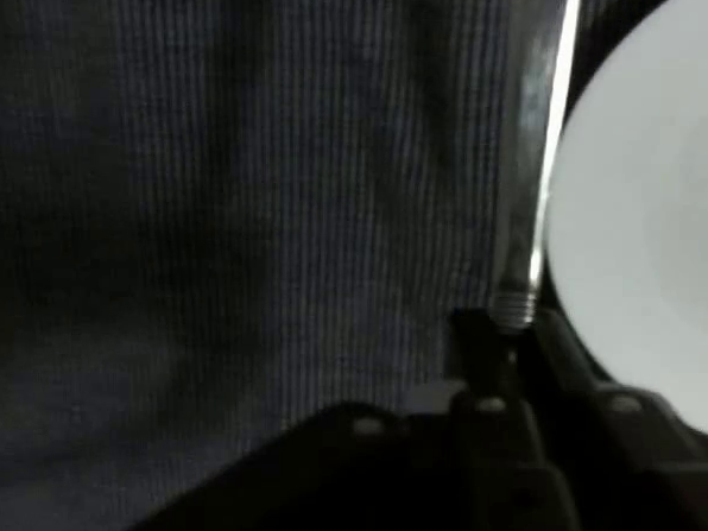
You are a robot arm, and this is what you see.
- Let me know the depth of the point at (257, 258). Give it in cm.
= 27.8
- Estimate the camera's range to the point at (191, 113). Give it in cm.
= 26.5
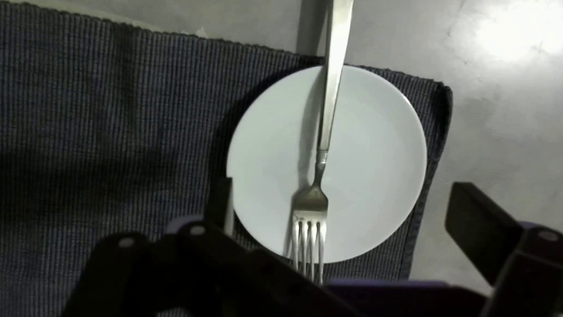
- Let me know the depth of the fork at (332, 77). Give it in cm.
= 25.9
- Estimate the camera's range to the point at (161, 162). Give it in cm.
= 27.1
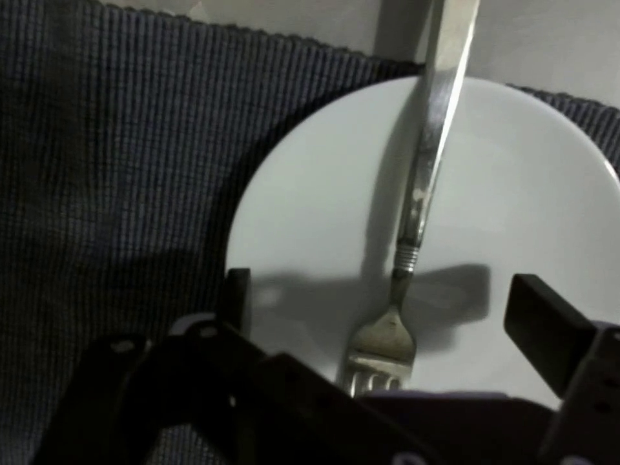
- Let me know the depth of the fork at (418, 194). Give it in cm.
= 16.5
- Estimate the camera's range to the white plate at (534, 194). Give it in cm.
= 16.3
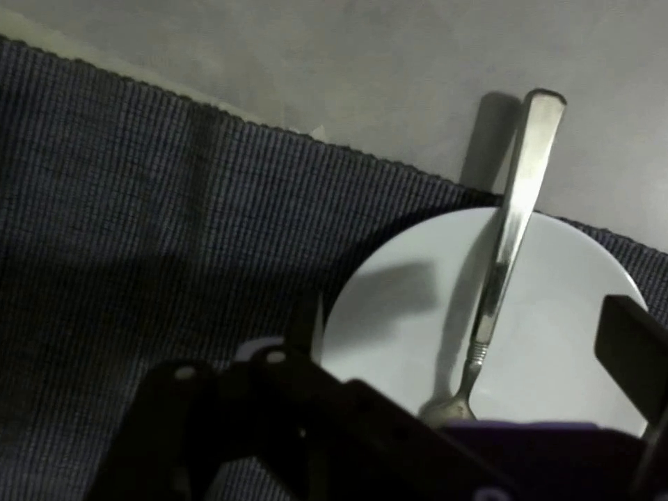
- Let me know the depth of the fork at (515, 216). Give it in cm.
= 20.4
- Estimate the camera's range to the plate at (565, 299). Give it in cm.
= 20.8
